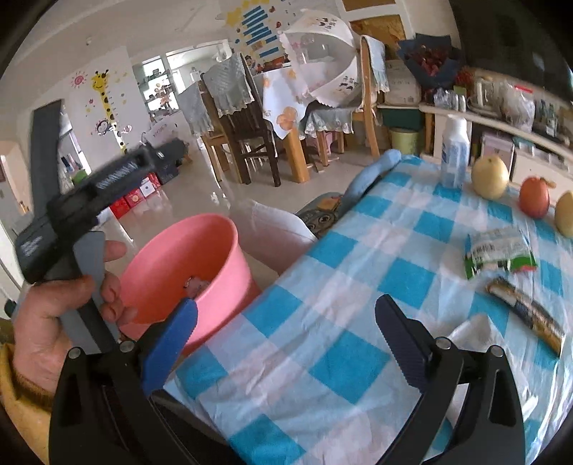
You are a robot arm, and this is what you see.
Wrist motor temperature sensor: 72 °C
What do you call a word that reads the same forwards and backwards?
A palindrome
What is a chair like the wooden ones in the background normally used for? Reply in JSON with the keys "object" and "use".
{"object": "chair", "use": "sitting on"}
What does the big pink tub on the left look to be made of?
The pink tub looks to be made of plastic.
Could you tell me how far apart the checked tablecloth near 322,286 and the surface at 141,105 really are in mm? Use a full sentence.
Between the checked tablecloth near 322,286 and the surface at 141,105, the distance is 3560 mm.
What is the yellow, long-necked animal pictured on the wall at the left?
A giraffe
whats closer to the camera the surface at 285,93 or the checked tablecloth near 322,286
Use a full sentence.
Of the surface at 285,93 and the checked tablecloth near 322,286, the lower depth value goes to the checked tablecloth near 322,286.
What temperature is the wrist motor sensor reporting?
The wrist motor sensor is reporting 72 °C.
